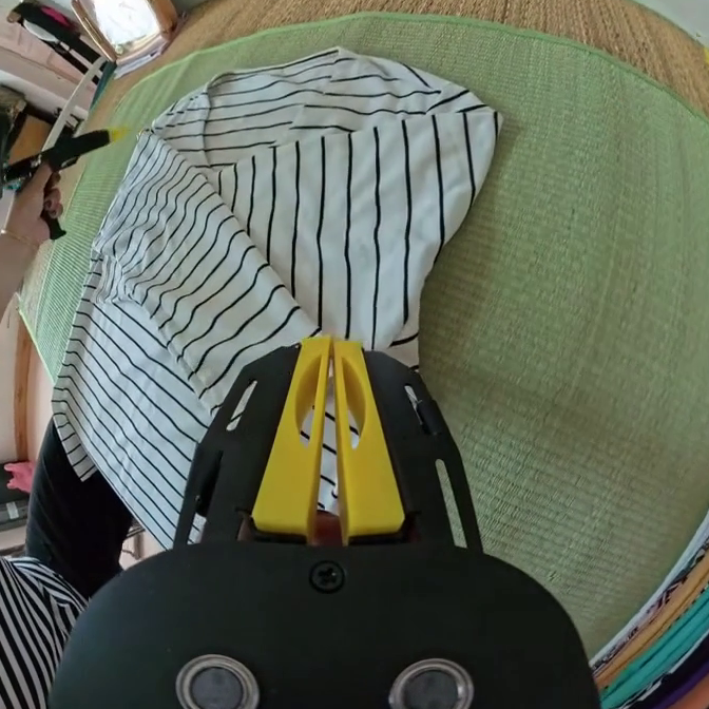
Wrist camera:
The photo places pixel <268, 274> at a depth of 0.253 metres.
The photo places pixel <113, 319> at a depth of 0.346 metres.
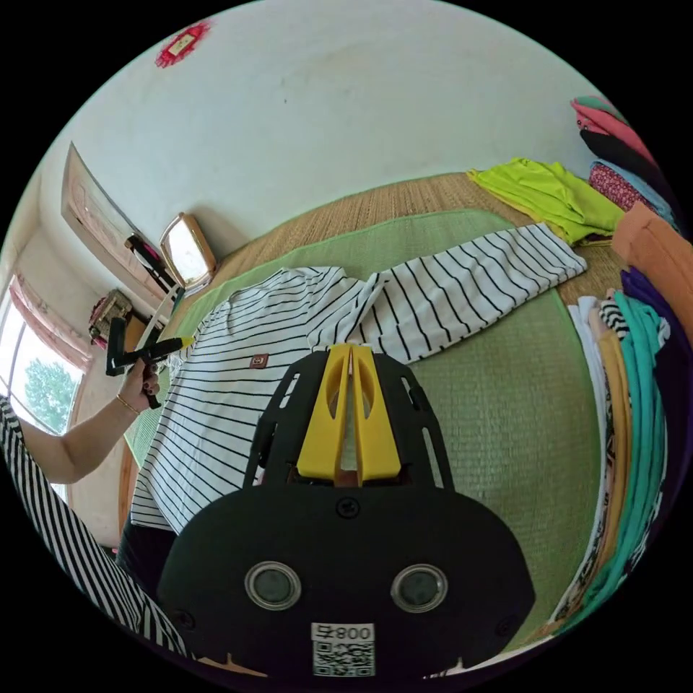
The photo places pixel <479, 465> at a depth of 0.147 metres.
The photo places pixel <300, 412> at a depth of 0.077 metres.
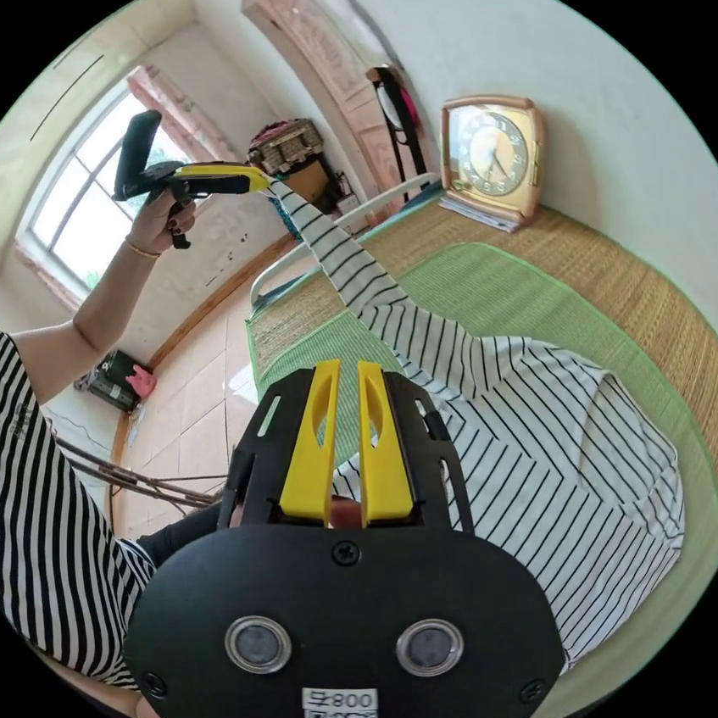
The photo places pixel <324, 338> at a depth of 0.571 metres.
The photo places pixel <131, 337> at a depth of 2.433 metres.
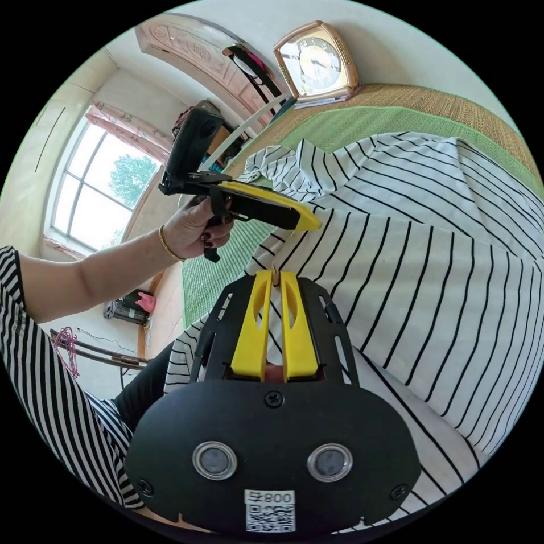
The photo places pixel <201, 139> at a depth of 0.127 metres.
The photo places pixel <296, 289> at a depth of 0.097 metres.
